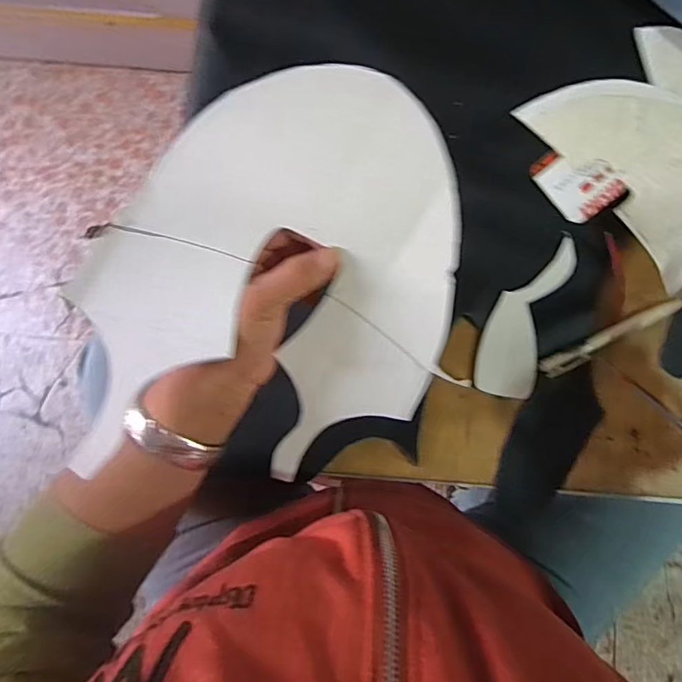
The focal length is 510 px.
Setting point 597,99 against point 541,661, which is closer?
point 541,661

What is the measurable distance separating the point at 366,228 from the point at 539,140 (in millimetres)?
220

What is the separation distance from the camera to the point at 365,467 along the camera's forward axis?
1.342ft

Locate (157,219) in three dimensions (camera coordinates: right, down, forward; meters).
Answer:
(-0.097, -0.066, 0.286)

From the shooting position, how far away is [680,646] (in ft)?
2.879

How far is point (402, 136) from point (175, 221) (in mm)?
131

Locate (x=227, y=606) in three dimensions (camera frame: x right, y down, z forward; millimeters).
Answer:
(-52, 125, 256)

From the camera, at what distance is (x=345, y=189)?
284mm

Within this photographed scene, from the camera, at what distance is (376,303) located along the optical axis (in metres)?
0.312

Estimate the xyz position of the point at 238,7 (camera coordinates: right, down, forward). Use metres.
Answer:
(-0.085, -0.283, 0.435)

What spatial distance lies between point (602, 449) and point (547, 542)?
0.109 metres

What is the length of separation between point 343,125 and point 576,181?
24.1 cm

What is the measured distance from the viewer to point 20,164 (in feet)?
3.431

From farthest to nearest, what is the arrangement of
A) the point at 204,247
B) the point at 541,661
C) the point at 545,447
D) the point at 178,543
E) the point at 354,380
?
1. the point at 178,543
2. the point at 545,447
3. the point at 354,380
4. the point at 204,247
5. the point at 541,661

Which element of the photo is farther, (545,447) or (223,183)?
(545,447)

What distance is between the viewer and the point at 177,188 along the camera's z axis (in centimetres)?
27.9

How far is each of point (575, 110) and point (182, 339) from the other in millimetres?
364

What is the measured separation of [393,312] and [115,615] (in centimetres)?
26.2

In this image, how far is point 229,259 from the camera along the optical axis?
0.950 feet

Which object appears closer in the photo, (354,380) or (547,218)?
(354,380)

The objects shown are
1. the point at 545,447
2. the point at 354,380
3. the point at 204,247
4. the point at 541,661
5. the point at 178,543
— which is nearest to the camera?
the point at 541,661

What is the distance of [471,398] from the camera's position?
40.9 cm

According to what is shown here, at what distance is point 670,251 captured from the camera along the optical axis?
1.211 feet
